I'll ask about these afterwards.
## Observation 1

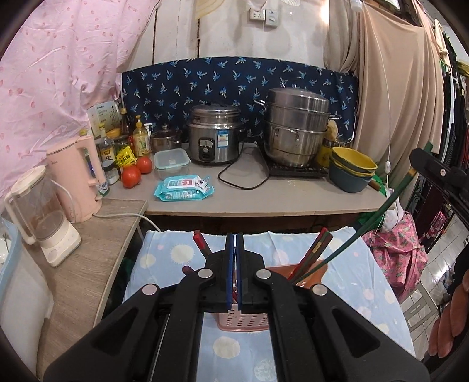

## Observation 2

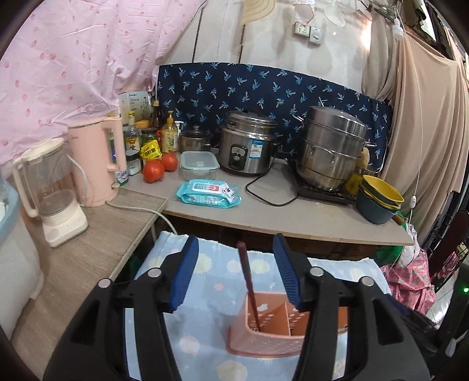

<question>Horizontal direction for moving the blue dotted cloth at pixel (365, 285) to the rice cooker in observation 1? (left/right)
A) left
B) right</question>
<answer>A)</answer>
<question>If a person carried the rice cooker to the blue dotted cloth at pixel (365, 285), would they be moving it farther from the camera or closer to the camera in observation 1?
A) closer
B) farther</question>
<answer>A)</answer>
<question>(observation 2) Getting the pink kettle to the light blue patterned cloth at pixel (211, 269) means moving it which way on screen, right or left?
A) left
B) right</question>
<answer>B)</answer>
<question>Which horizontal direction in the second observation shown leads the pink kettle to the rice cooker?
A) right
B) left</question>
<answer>A)</answer>
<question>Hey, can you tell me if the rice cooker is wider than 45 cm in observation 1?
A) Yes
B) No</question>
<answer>B)</answer>
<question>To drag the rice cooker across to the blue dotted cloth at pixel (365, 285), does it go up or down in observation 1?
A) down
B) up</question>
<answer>A)</answer>
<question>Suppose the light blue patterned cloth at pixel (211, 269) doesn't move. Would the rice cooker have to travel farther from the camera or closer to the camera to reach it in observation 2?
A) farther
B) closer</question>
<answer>B)</answer>
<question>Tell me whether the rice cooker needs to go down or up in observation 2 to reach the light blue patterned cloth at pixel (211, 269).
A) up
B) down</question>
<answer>B)</answer>
